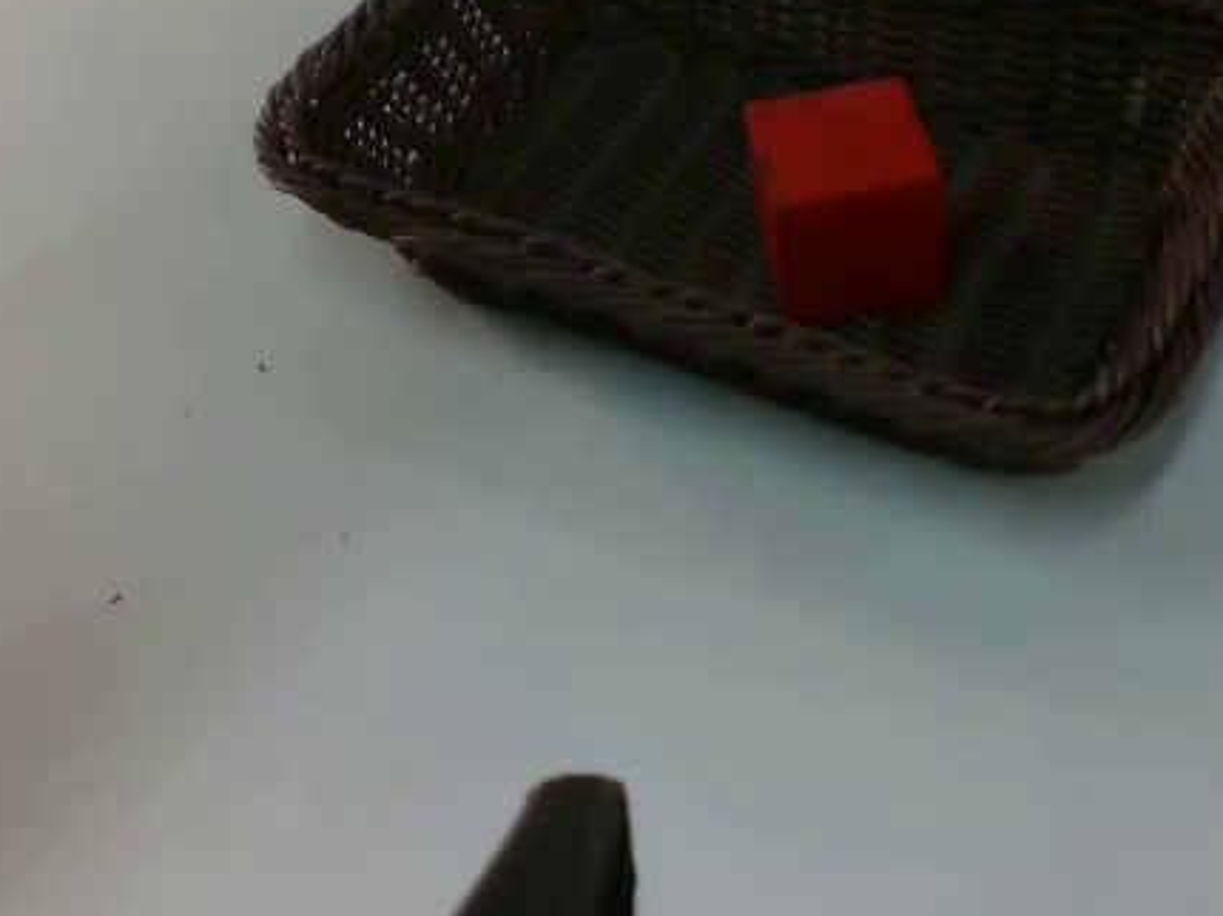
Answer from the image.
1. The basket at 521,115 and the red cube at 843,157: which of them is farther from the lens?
the basket
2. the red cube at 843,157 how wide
2.1 inches
